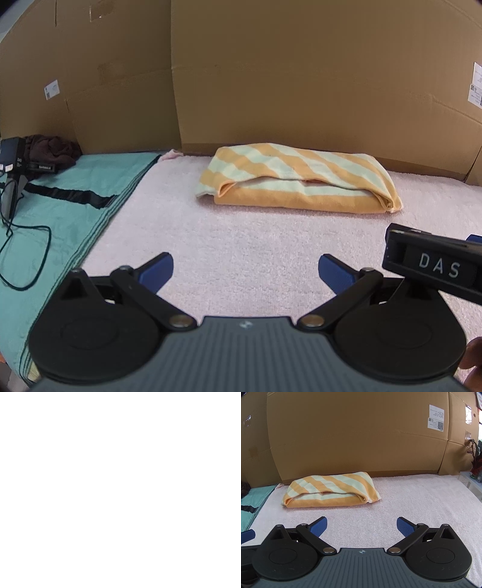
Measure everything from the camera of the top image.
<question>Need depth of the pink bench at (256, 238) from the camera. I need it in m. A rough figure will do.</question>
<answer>around 0.25m</answer>
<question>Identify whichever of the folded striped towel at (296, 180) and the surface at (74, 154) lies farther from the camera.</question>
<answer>the surface at (74, 154)</answer>
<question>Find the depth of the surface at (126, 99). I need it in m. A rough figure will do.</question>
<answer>around 0.38m</answer>
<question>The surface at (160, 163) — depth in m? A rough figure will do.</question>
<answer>around 0.39m</answer>
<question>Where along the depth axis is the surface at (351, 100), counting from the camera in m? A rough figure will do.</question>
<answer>around 0.31m</answer>
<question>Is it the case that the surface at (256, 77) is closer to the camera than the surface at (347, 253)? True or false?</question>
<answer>false</answer>
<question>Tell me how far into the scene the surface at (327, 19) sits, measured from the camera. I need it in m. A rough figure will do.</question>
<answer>around 0.23m</answer>
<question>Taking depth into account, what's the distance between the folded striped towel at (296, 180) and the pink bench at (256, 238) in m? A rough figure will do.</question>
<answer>around 0.09m</answer>
